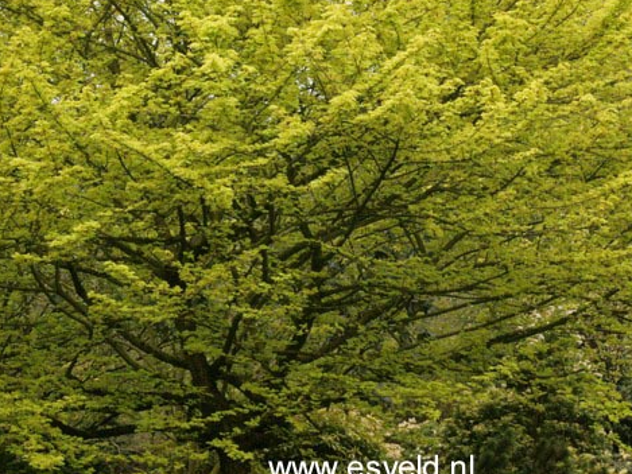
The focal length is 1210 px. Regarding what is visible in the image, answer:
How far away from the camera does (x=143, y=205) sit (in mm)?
6500

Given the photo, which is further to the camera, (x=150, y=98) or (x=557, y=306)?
(x=557, y=306)

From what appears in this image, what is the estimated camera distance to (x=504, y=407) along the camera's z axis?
31.4ft

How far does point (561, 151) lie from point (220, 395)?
254 cm

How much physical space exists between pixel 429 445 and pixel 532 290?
2.18 metres

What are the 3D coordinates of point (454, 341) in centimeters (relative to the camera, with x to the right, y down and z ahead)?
(86, 65, 774)

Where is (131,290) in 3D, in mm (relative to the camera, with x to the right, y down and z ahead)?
(-1076, 312, 7024)

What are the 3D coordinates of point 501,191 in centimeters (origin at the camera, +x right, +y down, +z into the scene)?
(101, -25, 675)

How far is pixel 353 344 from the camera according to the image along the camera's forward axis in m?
7.48

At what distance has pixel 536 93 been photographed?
6.11 meters

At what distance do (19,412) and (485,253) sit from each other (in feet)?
9.22

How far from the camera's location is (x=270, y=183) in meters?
5.94

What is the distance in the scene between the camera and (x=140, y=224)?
262 inches

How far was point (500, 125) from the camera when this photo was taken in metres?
6.25

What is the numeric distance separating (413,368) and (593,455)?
12.7 feet

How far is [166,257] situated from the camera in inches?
275

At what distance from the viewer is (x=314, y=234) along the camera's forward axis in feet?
23.3

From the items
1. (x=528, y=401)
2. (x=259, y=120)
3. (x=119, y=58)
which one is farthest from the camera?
(x=528, y=401)

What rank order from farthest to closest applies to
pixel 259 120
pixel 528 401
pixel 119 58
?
pixel 528 401 > pixel 119 58 > pixel 259 120

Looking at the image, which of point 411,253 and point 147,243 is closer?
point 147,243

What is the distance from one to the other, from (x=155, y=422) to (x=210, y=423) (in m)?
0.92

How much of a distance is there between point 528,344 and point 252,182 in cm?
284

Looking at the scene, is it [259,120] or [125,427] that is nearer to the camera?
[259,120]
